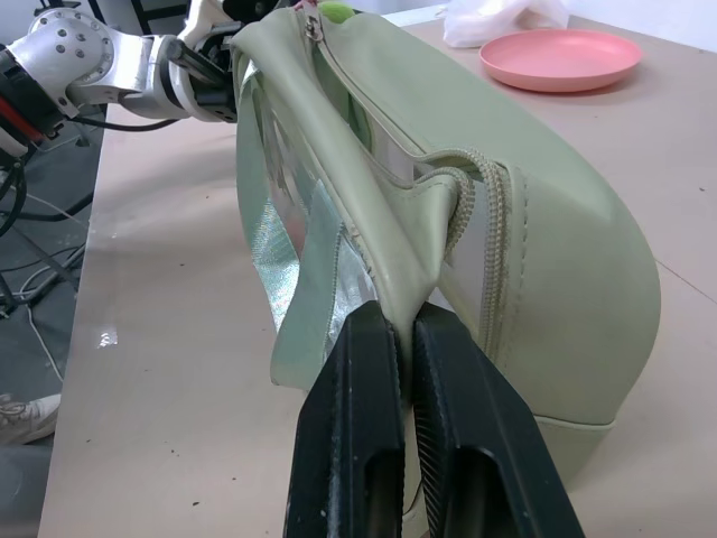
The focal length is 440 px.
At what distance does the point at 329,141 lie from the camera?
111 millimetres

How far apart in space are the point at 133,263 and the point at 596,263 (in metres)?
0.336

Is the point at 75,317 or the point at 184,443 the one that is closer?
the point at 184,443

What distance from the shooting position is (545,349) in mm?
113

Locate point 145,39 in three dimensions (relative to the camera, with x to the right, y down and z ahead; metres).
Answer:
(-0.158, -0.174, 0.335)

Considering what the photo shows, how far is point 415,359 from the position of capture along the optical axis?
82 millimetres

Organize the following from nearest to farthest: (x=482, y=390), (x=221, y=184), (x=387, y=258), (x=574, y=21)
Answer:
(x=482, y=390)
(x=387, y=258)
(x=221, y=184)
(x=574, y=21)

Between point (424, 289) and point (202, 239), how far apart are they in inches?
12.29

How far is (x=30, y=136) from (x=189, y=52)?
145 mm

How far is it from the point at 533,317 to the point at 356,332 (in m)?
0.052

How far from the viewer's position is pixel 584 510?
0.188 meters

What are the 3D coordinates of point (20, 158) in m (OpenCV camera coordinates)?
(-0.264, -0.087, 0.350)

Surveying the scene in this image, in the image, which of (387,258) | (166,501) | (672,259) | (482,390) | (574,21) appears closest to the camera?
(482,390)

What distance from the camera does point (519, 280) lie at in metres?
0.100

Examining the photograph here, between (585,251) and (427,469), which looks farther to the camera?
(585,251)

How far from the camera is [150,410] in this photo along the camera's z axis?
0.814 feet

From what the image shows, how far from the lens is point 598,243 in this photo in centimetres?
10.2

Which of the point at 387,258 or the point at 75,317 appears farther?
the point at 75,317

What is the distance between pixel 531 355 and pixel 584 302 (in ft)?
0.064

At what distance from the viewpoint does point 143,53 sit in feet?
1.098

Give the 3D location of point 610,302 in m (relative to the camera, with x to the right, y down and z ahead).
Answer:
(0.062, 0.008, 0.106)

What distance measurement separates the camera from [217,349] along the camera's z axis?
0.910 feet

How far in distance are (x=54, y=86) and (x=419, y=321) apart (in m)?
0.365
